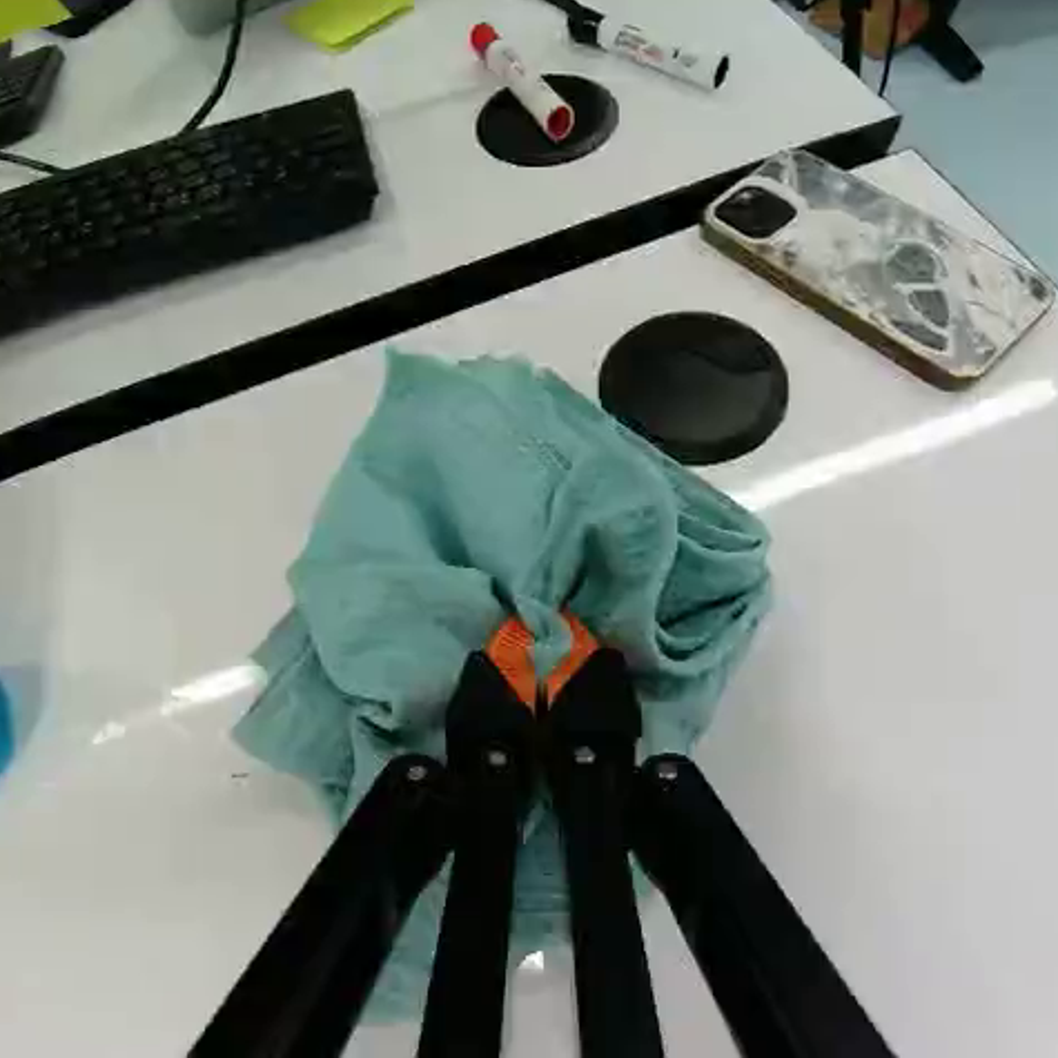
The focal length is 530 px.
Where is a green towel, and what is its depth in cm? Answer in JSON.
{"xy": [488, 500], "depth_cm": 15.3}
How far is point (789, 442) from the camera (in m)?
0.243
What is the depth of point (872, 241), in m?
0.269
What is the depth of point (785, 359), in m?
0.260
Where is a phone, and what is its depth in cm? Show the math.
Pixel: (941, 301)
Endpoints: (728, 191), (1015, 344)
Size in pixels = sqrt((1015 - 728)^2 + (344 - 191)^2) = 325 px
Actual size: about 16.0 cm
Depth = focal length * actual size / size in pixels = 530 * 16.0 / 325 = 26.1 cm
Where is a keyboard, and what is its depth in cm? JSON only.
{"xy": [168, 210], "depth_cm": 29.9}
